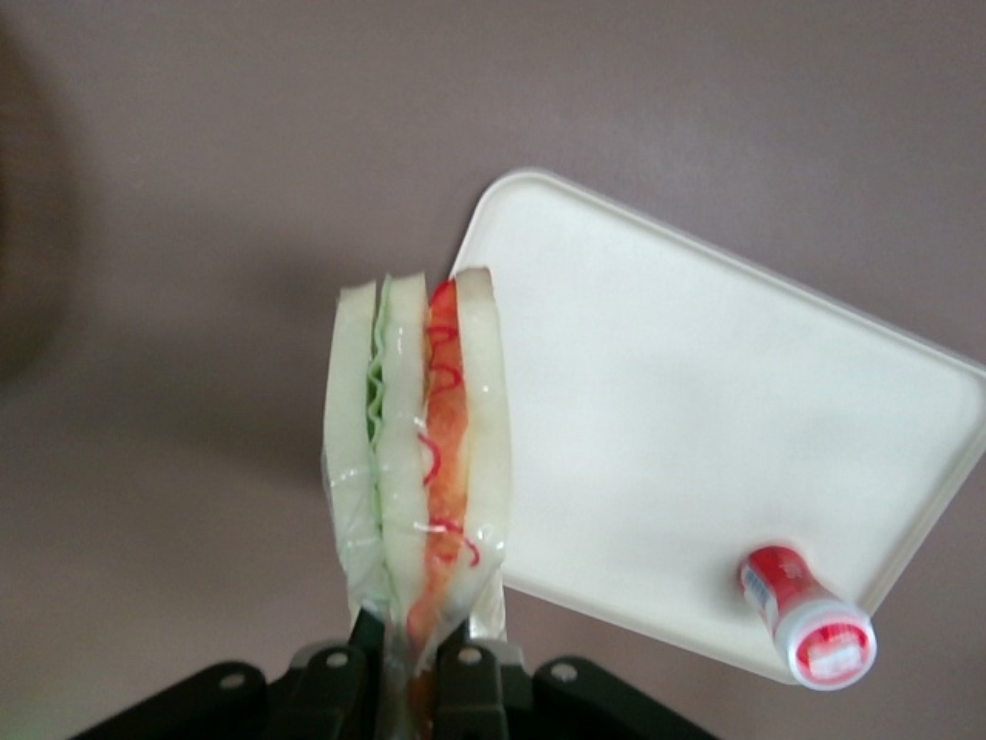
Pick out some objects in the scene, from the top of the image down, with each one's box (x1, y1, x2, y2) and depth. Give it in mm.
white tray: [454, 171, 986, 683], 406 mm
red and white bottle: [740, 546, 877, 691], 359 mm

